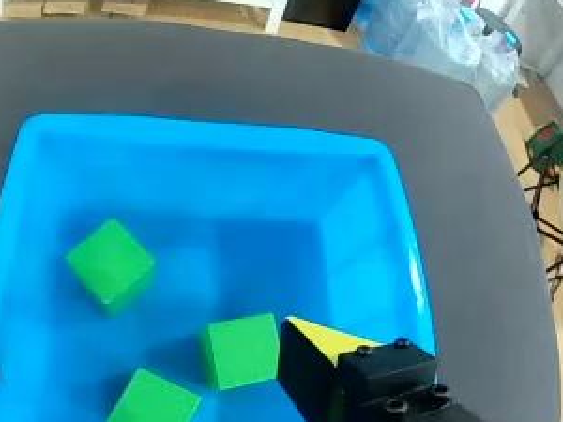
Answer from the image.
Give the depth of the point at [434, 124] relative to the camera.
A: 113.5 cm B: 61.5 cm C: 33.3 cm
C

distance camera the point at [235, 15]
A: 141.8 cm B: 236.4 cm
A

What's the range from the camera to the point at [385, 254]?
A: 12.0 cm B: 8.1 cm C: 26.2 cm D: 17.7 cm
D

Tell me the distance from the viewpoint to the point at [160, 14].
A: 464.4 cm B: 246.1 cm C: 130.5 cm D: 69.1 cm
C

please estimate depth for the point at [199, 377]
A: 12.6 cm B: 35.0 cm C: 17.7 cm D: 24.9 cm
C

